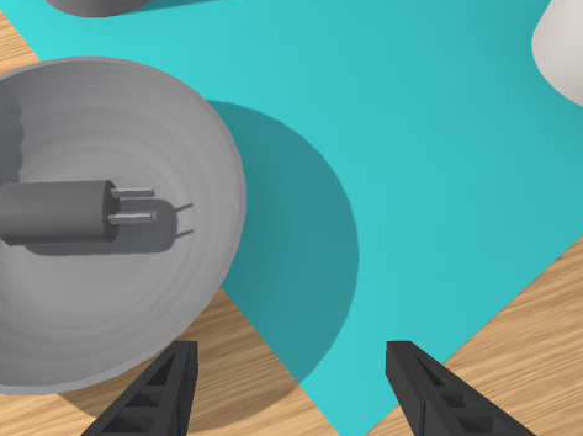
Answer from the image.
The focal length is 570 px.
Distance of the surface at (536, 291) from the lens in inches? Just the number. 10.3
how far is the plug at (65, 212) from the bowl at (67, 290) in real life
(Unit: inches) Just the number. 1.4
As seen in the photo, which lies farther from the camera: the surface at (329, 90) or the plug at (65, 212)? surface at (329, 90)
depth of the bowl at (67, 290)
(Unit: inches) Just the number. 9.8
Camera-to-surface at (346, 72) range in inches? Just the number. 12.2
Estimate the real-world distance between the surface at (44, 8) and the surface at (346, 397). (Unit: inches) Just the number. 10.7
